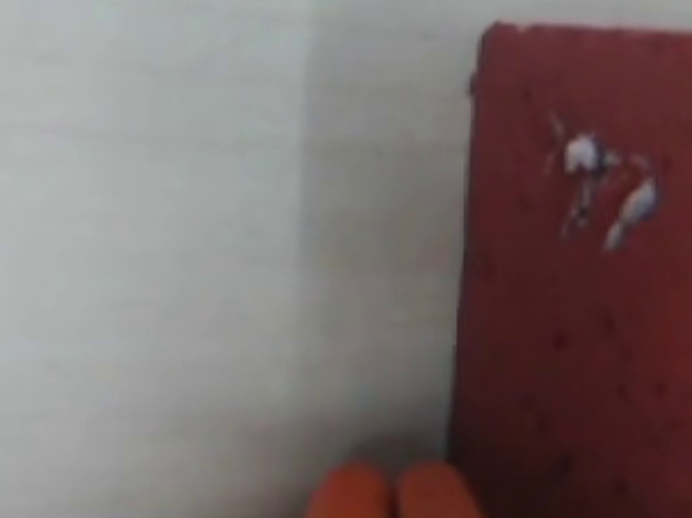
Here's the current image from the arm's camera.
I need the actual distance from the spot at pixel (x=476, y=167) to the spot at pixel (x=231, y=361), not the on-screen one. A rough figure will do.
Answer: 34 millimetres
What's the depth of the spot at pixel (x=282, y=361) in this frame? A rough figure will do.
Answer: 122 millimetres
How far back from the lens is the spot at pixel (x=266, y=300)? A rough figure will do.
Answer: 119 millimetres
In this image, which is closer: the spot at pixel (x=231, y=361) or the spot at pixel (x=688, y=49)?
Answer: The spot at pixel (x=688, y=49)
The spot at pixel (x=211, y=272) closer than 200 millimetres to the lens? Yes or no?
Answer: Yes
